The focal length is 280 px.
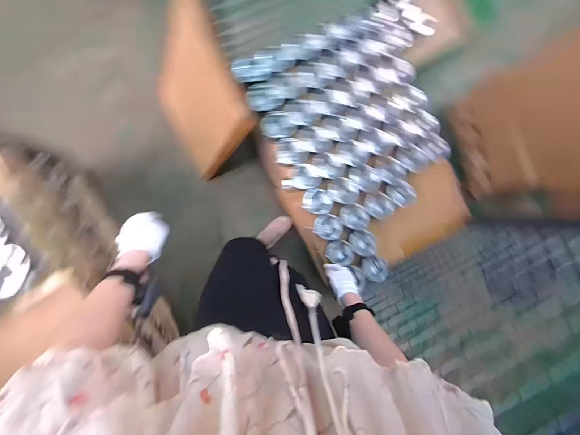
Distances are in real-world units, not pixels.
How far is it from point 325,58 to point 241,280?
95.4cm

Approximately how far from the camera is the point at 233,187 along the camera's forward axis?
144.8 centimetres

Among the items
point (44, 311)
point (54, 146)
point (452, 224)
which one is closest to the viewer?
point (44, 311)

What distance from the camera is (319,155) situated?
42.24 inches

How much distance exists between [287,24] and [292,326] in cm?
153.3

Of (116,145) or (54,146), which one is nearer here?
(54,146)

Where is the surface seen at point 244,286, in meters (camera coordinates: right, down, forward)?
(-0.162, 0.249, 0.989)

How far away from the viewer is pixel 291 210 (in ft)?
4.208

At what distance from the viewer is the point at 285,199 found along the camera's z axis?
1.279 m

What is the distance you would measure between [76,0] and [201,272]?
4.359 ft

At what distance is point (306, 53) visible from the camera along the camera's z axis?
108.0cm

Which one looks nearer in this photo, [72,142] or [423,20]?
[72,142]

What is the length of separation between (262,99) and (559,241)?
102.8 centimetres

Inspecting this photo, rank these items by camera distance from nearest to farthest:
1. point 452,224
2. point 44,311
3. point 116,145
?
point 44,311
point 452,224
point 116,145

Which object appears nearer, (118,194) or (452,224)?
(452,224)

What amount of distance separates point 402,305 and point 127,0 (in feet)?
5.510

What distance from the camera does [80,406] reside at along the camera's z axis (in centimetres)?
20.0

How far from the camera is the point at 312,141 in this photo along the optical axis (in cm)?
107.3

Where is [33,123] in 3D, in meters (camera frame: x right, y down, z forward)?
(-1.064, -0.390, 1.143)

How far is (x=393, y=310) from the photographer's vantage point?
816 millimetres

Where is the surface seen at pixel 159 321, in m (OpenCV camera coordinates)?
(-0.563, 0.449, 1.188)

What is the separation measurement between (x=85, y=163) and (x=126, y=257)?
1.099m

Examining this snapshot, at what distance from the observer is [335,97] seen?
1.080m
